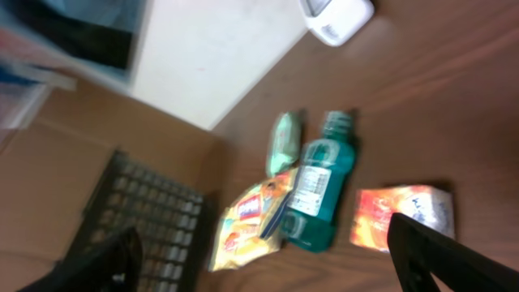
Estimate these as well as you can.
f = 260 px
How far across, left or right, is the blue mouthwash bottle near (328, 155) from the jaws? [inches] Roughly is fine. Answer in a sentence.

The lateral move that lines the hand up with the blue mouthwash bottle near (328, 155) is 3in right.

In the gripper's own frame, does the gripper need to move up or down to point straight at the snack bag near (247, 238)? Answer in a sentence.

In the tool frame, pointing straight at the snack bag near (247, 238) requires the gripper to move down.

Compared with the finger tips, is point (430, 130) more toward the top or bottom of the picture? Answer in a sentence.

Point (430, 130) is closer to the top edge than the finger tips.

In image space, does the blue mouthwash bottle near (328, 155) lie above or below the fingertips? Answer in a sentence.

In the photo, the blue mouthwash bottle near (328, 155) is above the fingertips.

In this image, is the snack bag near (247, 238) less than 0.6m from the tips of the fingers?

Yes.

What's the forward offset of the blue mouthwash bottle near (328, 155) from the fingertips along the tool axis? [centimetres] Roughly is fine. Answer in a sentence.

The axial distance from the jaws to the blue mouthwash bottle near (328, 155) is 20cm.

